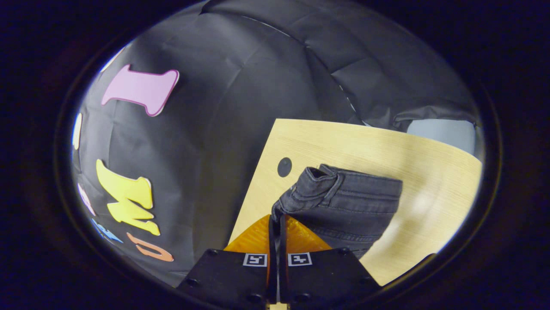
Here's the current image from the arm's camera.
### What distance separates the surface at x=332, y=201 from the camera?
5.6 inches

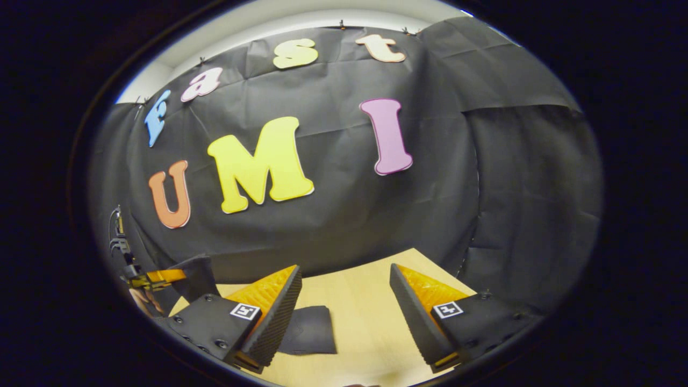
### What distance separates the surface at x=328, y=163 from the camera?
21.6 inches

